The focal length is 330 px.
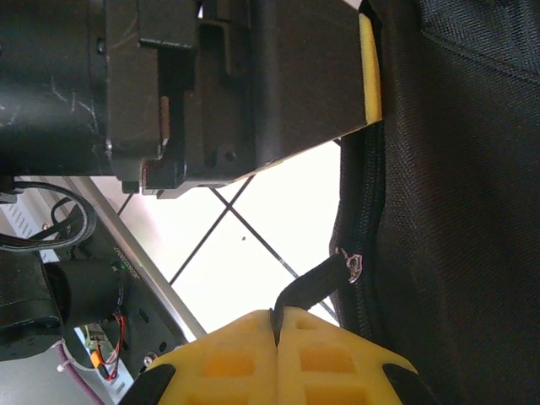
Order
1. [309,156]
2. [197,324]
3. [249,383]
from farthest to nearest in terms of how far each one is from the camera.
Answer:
[197,324], [309,156], [249,383]

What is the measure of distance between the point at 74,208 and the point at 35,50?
0.340 metres

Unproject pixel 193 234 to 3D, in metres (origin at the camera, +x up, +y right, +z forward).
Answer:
(-0.027, -0.070, 0.308)

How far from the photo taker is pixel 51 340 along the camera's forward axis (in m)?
0.251

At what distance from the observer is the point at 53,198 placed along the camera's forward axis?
40.0 centimetres

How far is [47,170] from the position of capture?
0.286 ft

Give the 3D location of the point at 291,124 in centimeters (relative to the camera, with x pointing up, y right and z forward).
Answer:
(2.2, 0.6, 9.1)

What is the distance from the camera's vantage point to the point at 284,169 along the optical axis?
0.890ft

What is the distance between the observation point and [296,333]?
0.075 metres

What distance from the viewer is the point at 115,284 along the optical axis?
318 millimetres

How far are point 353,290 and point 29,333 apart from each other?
0.235 meters

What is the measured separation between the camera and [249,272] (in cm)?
28.0

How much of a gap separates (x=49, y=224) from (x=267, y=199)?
0.293 metres

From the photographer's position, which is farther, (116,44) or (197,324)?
(197,324)

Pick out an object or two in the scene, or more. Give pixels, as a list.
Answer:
- student bag (456, 169)
- black zipper pull strap (316, 283)

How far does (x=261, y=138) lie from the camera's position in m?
0.094

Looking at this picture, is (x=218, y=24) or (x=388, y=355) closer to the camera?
(x=388, y=355)

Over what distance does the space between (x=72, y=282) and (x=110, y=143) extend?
272mm
